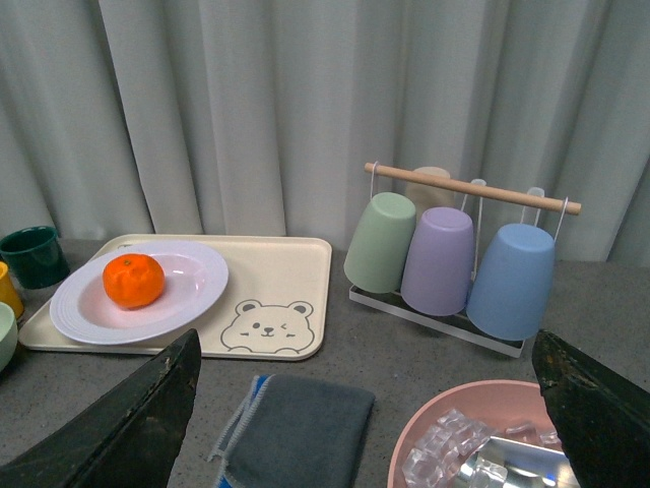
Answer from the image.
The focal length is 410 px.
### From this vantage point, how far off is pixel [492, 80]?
Approx. 0.571 m.

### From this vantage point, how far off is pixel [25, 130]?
Approx. 0.638 m.

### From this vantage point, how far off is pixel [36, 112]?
Approx. 0.620 m.

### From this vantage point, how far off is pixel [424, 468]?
Approx. 0.288 m.

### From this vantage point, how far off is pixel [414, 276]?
Approx. 0.457 m.

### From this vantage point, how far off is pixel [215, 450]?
Approx. 0.369 m.

